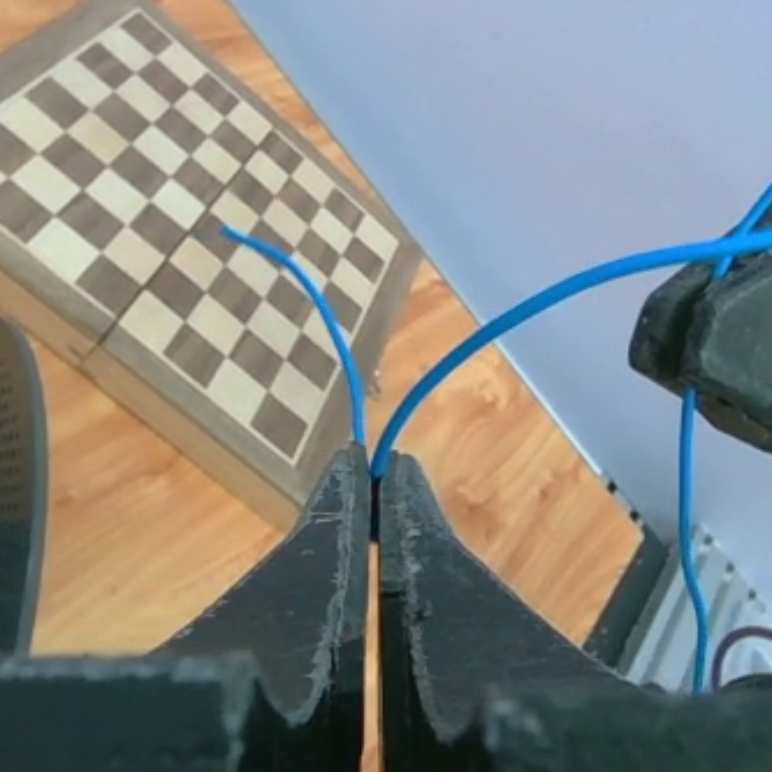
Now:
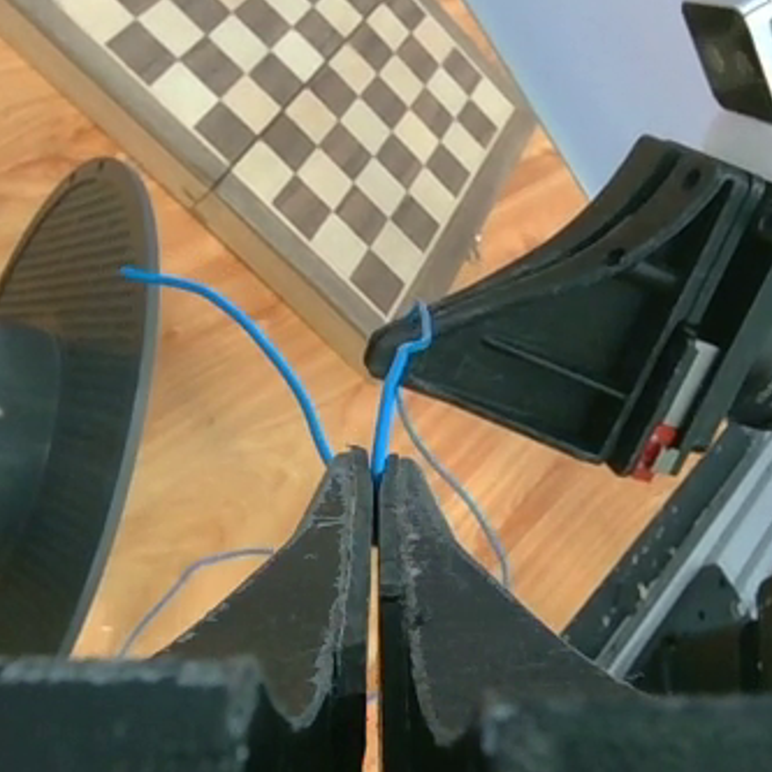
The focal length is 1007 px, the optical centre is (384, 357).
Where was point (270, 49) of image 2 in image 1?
[149, 200]
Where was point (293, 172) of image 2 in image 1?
[182, 320]
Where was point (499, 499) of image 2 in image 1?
hidden
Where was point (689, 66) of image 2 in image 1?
[562, 189]
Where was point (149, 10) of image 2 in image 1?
[21, 168]
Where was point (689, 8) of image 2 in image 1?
moved
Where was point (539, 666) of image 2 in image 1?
on the gripper
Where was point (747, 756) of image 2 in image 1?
on the gripper
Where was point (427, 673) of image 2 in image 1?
on the gripper
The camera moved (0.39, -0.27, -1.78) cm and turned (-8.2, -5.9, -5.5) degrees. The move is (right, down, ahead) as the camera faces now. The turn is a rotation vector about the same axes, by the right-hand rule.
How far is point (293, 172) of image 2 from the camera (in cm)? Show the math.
Same point in image 1: (182, 320)
Lens distortion: small
Corrected for the turn = (182, 320) rotated by (8.2, 5.9, 5.5) degrees = (297, 161)
Disparity in y = 161 - 172 = -11 px
Pixels from centre = 161 - 357 = -196 px
Depth = (focal length * move down - pixels from centre * move ahead) / disparity = (1007 * (-0.27) - (-196) * (-1.78)) / (-11) = (-271.89 - 348.88) / (-11) = -620.77 / (-11) = 56.4 cm
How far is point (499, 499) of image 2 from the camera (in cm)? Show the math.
Same point in image 1: hidden, so can't triangulate
Estimated depth: about 60.3 cm
